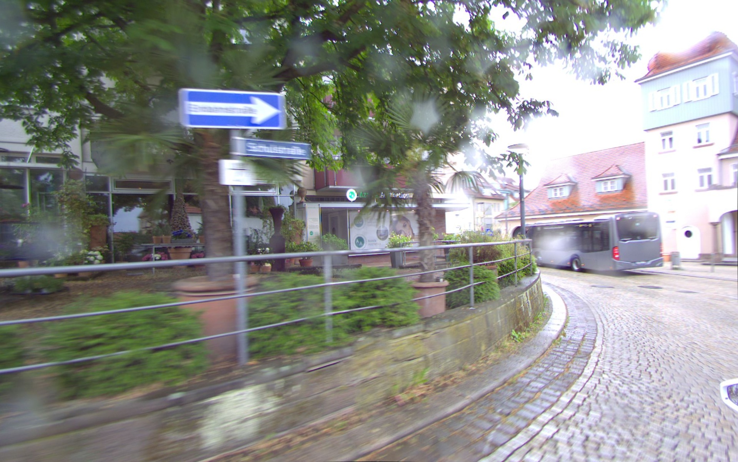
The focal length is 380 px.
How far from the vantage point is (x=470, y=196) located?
70215 millimetres

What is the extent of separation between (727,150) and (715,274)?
47.5 ft

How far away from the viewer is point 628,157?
35.1 m

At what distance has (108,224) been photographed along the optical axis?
11.8 meters

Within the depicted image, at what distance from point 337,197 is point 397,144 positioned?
12.0 meters

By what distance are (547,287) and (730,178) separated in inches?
908

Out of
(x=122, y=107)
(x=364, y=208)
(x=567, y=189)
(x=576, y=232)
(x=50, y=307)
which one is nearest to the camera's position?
(x=122, y=107)

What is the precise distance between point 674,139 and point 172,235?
120ft

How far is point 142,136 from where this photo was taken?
3323 millimetres

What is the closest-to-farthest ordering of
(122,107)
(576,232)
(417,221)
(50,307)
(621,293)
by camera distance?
(122,107) → (417,221) → (50,307) → (621,293) → (576,232)

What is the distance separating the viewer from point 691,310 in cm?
905

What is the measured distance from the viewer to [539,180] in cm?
4150

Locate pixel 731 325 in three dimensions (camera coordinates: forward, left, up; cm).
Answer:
(739, -701, -172)

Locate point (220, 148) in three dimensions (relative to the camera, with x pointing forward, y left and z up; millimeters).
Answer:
(4610, 1845, 992)

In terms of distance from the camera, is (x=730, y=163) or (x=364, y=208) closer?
(x=364, y=208)

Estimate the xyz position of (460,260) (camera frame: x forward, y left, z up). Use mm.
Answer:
(6678, -1567, -458)

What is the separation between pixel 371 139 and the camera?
4903mm

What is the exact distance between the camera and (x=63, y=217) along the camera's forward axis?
912cm

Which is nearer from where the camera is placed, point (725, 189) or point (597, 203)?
point (725, 189)

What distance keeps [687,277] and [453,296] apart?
16924 millimetres

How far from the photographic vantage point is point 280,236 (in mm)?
10104

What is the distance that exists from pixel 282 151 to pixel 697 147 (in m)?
34.1

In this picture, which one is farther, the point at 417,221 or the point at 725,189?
the point at 725,189
